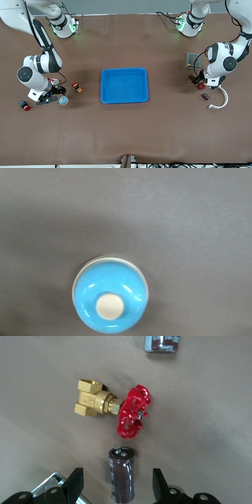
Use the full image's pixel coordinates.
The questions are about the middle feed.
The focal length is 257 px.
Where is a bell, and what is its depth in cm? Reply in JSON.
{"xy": [111, 294], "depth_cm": 18.8}
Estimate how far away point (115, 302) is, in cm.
18.7
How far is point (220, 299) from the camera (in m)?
0.23
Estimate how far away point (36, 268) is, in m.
0.22
